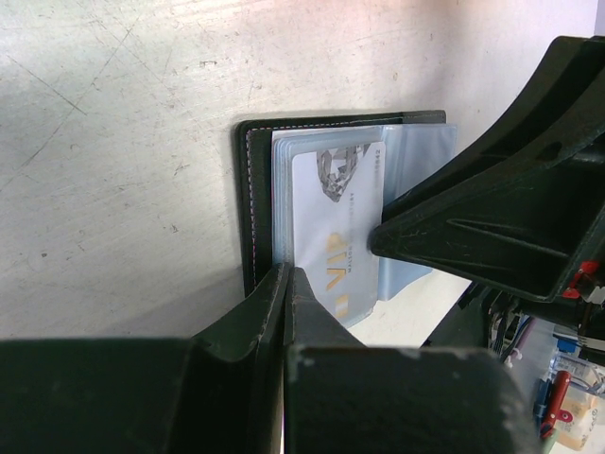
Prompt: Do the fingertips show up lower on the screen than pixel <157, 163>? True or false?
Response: true

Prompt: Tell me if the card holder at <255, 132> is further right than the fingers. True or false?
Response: false

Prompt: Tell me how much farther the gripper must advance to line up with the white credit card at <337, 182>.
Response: 0.032 m

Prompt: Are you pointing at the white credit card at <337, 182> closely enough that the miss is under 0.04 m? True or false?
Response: true

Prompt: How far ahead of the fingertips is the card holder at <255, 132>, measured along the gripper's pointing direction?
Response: 0.030 m

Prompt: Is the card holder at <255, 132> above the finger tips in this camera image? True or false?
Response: true

